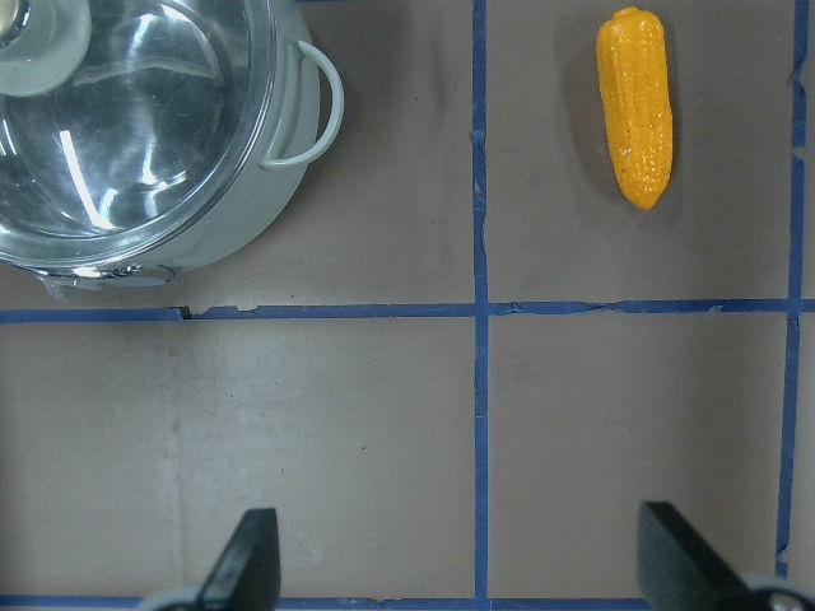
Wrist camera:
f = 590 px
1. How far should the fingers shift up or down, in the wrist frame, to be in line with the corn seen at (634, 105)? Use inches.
Estimate: 6.8 inches up.
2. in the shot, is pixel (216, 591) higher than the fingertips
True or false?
False.
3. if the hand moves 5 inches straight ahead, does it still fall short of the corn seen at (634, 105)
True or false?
true
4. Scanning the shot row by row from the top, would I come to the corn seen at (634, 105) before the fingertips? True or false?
True.
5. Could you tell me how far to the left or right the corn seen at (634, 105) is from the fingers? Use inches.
Best guess: 5.6 inches to the right.
